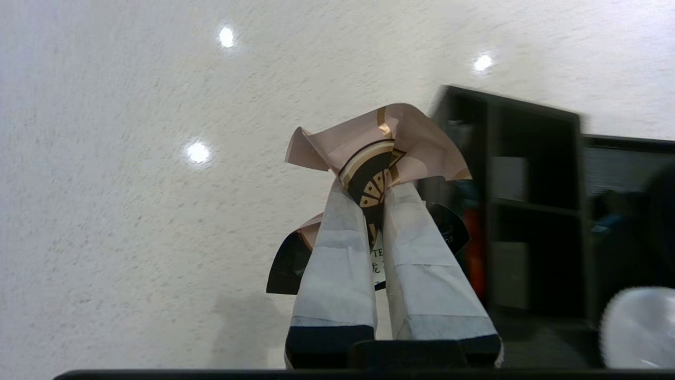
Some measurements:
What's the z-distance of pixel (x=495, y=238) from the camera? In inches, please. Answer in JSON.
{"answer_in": 9.5}
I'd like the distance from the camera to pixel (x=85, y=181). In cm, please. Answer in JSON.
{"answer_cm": 35.4}
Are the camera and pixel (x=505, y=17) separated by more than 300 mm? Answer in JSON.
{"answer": true}
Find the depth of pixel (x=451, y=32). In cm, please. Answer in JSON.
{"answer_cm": 38.3}
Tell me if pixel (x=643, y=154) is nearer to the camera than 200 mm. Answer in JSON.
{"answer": false}
